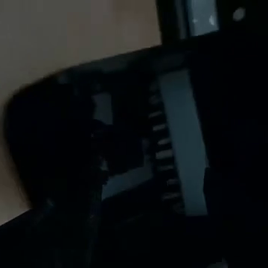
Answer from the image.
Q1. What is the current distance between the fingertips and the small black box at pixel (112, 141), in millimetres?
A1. about 31 millimetres

